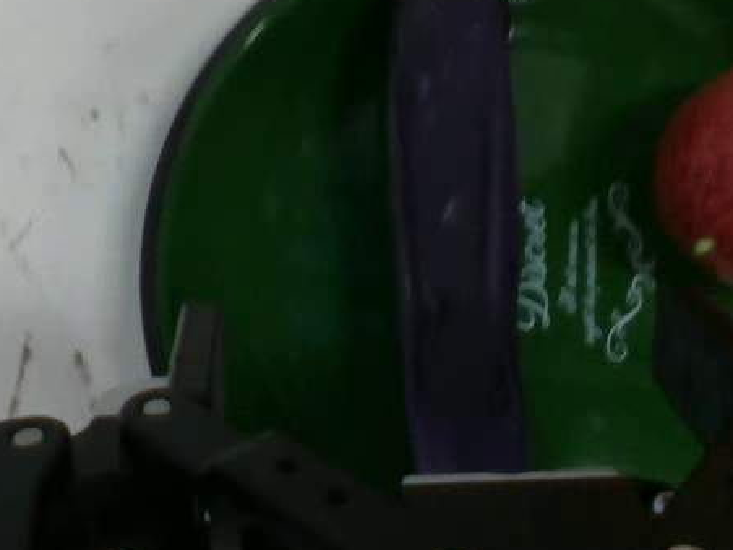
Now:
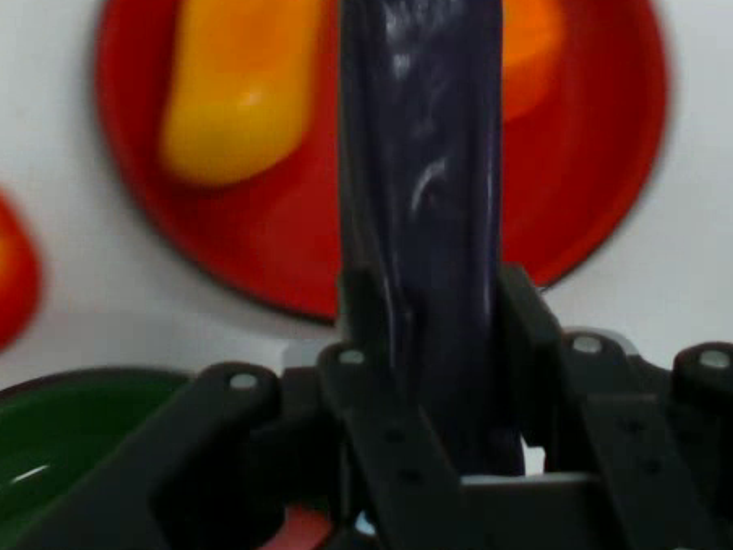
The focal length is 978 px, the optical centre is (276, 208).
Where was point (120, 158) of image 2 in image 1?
out of view
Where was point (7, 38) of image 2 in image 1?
out of view
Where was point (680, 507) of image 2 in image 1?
on the gripper
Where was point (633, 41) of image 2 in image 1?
out of view
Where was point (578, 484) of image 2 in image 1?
on the gripper
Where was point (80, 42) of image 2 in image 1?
out of view
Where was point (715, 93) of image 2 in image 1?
out of view
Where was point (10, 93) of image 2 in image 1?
out of view
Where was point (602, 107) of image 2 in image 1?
out of view
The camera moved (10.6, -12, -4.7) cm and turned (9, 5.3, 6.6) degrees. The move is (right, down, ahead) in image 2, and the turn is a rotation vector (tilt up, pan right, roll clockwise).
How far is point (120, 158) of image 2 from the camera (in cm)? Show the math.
Match in image 1: out of view, so can't triangulate
Estimated depth ≈ 40.4 cm
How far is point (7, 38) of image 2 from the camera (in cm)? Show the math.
Match in image 1: out of view, so can't triangulate
Estimated depth ≈ 46.2 cm
